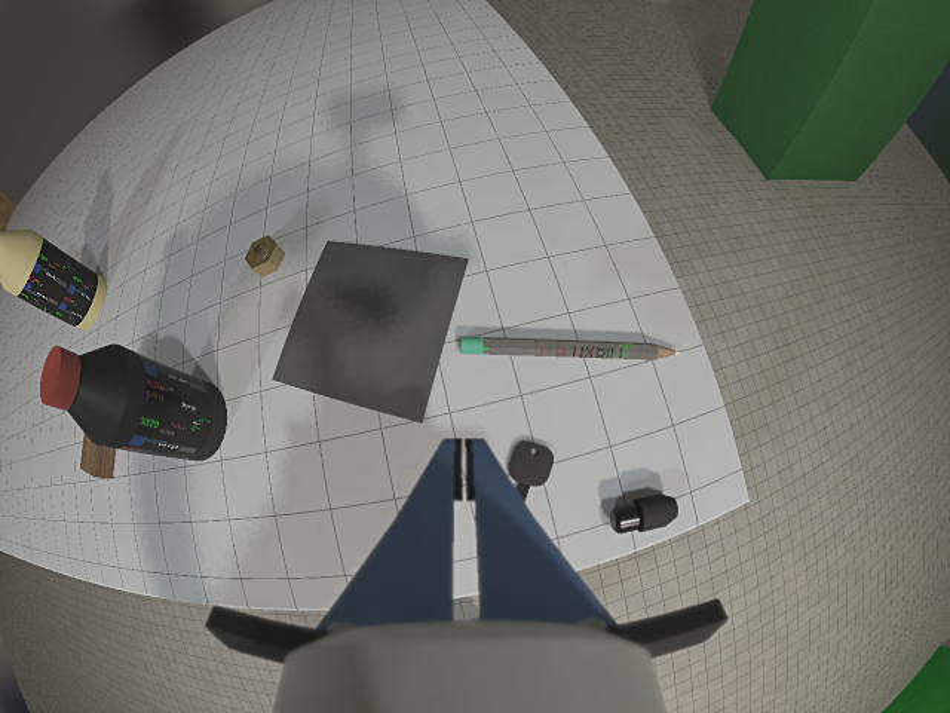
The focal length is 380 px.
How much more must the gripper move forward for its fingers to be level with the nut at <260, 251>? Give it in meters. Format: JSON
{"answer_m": 0.171}
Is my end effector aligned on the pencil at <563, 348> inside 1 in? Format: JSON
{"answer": false}
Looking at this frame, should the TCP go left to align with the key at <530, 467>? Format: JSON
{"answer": false}
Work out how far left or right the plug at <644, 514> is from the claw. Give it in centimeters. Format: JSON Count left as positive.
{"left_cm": -8.8}
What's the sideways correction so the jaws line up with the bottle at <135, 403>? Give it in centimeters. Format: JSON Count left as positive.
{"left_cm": 16.9}
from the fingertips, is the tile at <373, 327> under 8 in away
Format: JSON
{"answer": true}
